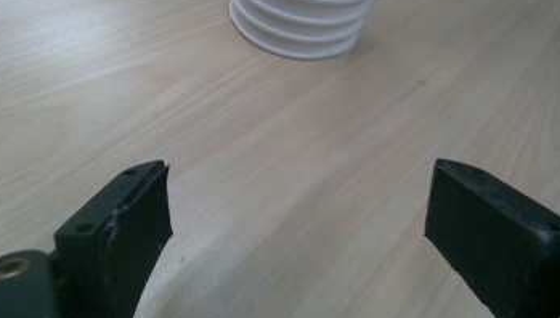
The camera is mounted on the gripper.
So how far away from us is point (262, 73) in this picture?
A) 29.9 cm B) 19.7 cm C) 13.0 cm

B) 19.7 cm

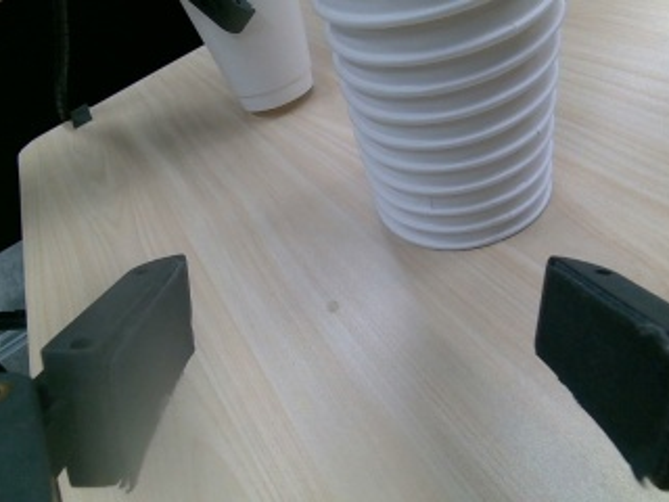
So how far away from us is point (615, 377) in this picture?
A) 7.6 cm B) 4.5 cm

A) 7.6 cm

